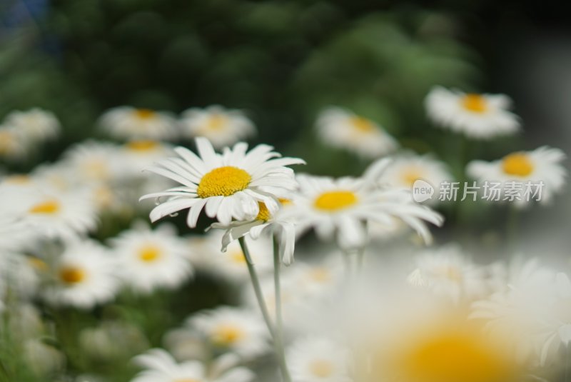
(1) How much larger is the depth of the spot at pixel (517,192) than that of the spot at pixel (269,203)? Reply in plain English.
Solution: 6.2cm more distance.
(2) In this image, is the yellow pollen disc near (223,182) over 72cm away from the camera? True or false?
Solution: false
(3) How far into the scene is the daisy with curled petal near (223,182), counting from the camera? Reply in plain English.
Solution: Roughly 37.0cm from the viewpoint.
(4) What's the as-the-crow-flies distance from the spot at pixel (557,163) to the yellow pollen disc near (223,182)? Reply in plain English.
Solution: Approximately 14.2cm.
(5) Which is farther away in this picture, the spot at pixel (557,163) or the spot at pixel (247,208)? Reply in plain English.
Solution: The spot at pixel (557,163) is deeper.
